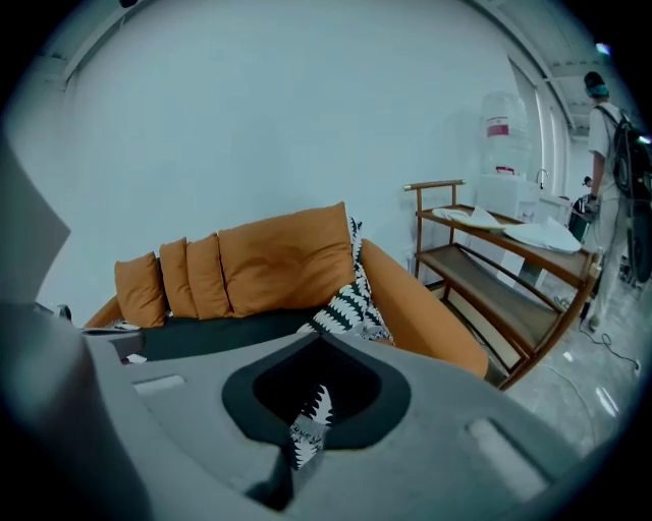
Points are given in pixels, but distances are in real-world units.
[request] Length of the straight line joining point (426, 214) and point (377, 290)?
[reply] About 382 mm
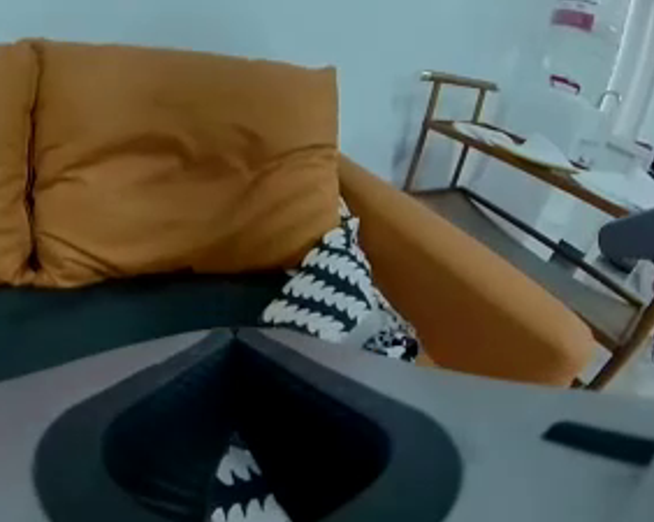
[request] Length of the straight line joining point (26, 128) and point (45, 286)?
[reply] About 221 mm
